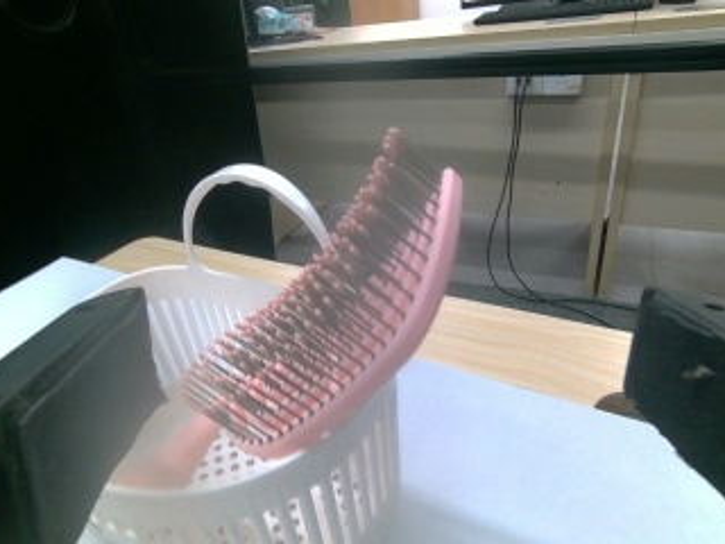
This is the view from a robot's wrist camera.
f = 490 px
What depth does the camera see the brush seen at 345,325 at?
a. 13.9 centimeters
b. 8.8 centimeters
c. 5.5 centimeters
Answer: a
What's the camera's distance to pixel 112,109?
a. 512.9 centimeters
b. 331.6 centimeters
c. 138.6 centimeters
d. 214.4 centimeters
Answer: c
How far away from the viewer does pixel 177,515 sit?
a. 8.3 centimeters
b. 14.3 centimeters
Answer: b
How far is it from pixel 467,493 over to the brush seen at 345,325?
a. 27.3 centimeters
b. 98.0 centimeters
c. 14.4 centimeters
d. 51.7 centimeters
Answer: c
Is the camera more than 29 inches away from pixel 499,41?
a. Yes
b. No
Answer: a
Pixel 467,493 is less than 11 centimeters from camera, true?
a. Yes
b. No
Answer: b
